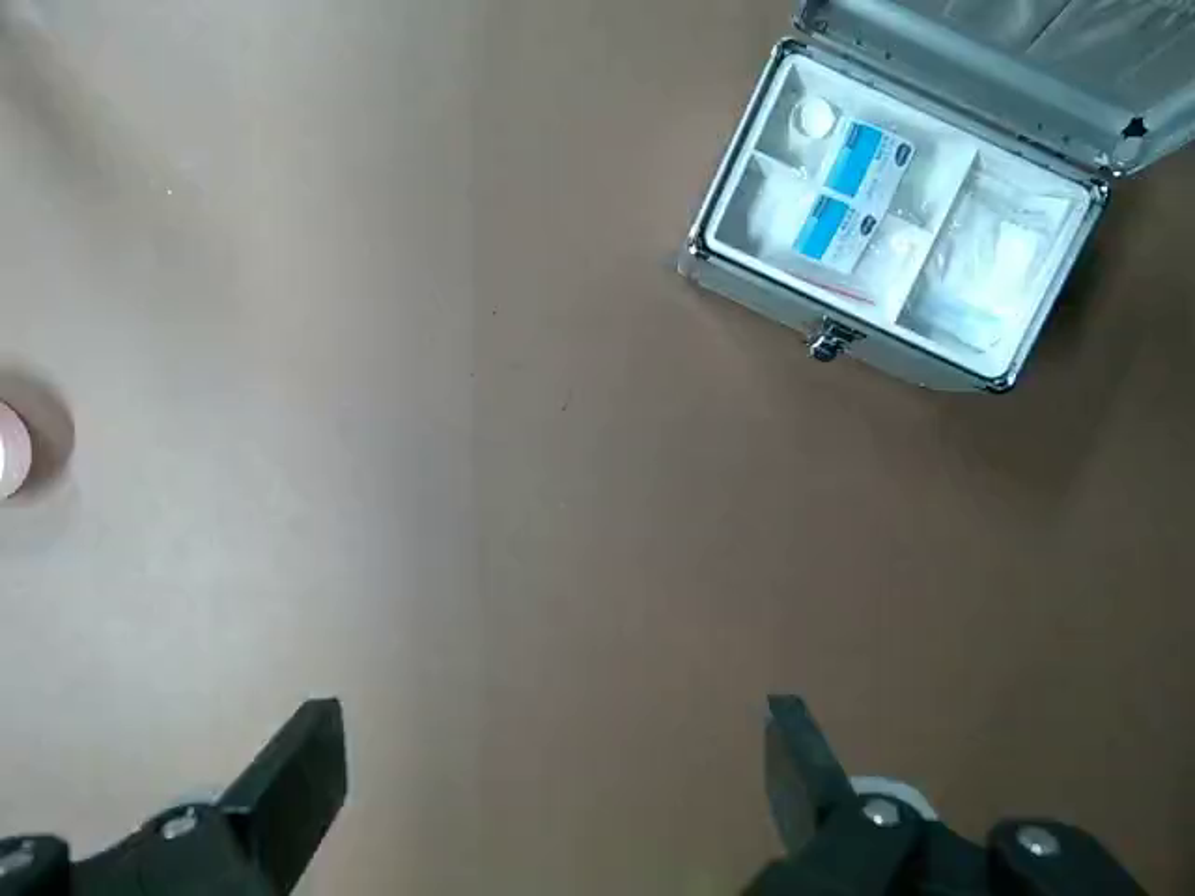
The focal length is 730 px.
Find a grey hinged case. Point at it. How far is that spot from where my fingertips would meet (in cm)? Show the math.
Where the fingertips would meet: pixel (560, 704), depth ~ 15.6 cm
Grey hinged case: pixel (906, 200), depth ~ 50.2 cm
Ahead = object depth - fingertip depth = 50.2 - 15.6 = 34.6 cm
Right of the fingertips ~ 22.2 cm
Down from the fingertips ~ -23.0 cm
Distance = sqrt(ahead**2 + right**2 + down**2) = sqrt(34.6**2 + 22.2**2 + (-23.0)**2) = 47.1 cm
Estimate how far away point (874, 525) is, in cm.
62.9
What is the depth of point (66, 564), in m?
0.655
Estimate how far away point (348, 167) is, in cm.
61.3
